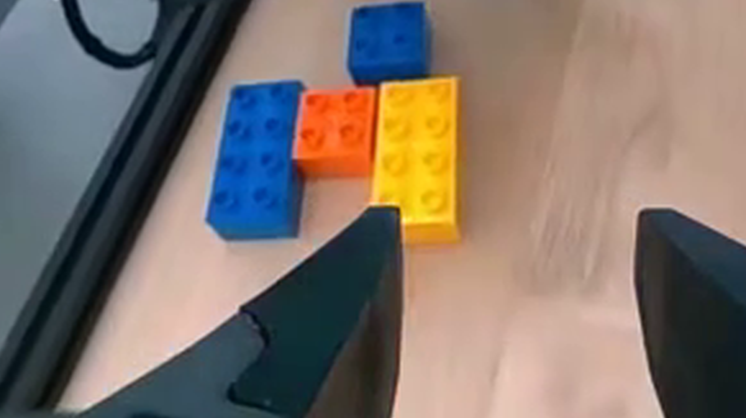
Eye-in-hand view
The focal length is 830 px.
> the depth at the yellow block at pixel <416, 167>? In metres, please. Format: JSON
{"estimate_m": 0.315}
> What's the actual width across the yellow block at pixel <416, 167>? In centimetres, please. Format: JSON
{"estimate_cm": 3.1}
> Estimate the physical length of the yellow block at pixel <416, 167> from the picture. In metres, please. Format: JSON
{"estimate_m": 0.066}
